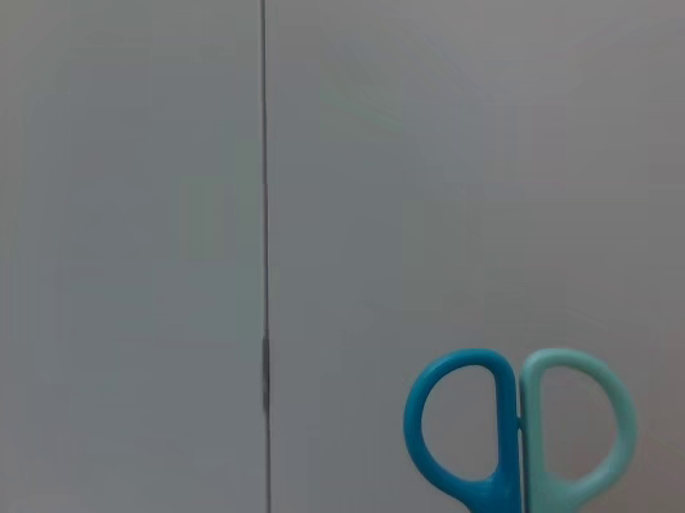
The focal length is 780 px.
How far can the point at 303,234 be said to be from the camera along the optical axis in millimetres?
477

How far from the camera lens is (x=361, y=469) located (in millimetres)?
457

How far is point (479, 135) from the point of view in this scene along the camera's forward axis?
1.300ft

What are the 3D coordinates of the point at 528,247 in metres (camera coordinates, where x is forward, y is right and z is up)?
(0.382, 0.091, 0.004)

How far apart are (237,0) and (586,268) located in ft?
0.932

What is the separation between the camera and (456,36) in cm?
40.1

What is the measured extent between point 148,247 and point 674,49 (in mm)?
379

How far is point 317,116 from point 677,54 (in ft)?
0.664

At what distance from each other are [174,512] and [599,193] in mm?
386

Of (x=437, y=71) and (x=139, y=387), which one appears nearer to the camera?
(x=437, y=71)

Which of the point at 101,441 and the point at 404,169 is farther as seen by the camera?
the point at 101,441

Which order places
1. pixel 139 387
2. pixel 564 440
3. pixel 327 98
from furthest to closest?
pixel 139 387
pixel 327 98
pixel 564 440

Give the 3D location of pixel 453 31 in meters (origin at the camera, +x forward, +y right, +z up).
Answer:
(0.402, 0.057, 0.116)

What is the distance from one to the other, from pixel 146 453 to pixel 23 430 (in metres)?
0.180

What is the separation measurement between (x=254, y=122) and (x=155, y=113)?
0.104 metres

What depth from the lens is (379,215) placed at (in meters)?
0.439

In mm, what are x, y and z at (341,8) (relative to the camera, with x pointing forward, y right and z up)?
(448, 0, 143)

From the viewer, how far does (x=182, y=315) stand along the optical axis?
55.5 cm

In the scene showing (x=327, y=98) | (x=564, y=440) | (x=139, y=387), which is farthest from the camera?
(x=139, y=387)

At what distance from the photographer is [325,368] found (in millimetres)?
472

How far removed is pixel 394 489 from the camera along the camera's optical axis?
0.442 metres

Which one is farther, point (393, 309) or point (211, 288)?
point (211, 288)

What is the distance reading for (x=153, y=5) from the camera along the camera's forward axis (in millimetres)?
557
